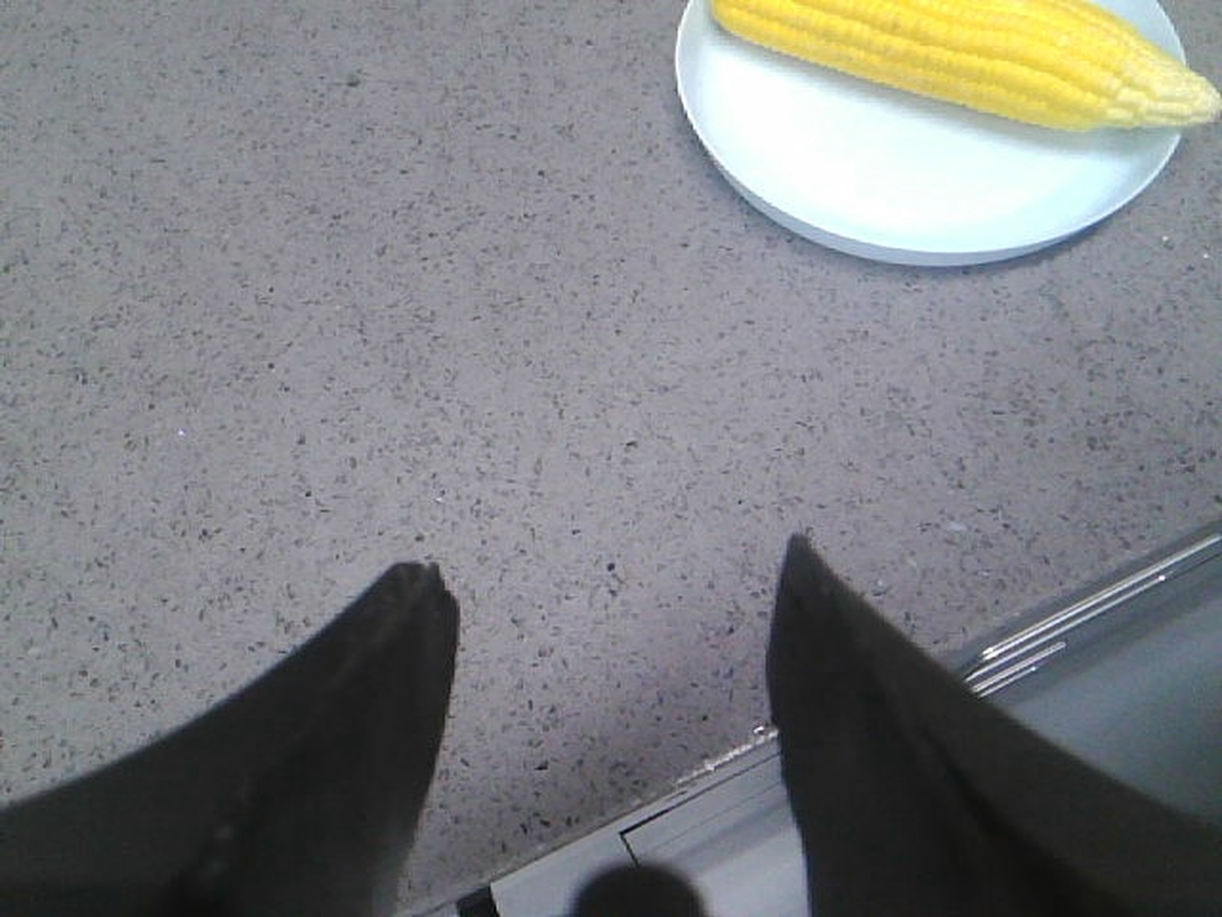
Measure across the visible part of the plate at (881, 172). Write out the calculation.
Physical size ≈ 14.8 cm
Edge pixels: (682, 100), (1106, 217)
Size in the image = sqrt((1106 - 682)^2 + (217 - 100)^2) = 440 px
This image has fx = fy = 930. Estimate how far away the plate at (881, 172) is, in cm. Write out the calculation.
Depth = focal length * physical size / size in the image = 930 * 14.8 / 440 = 31.3 cm
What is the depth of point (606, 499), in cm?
29.1
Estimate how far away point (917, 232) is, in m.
0.327
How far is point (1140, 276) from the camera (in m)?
0.317
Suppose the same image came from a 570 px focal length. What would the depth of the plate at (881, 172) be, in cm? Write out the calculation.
Depth = focal length * physical size / size in the image = 570 * 14.8 / 440 = 19.2 cm
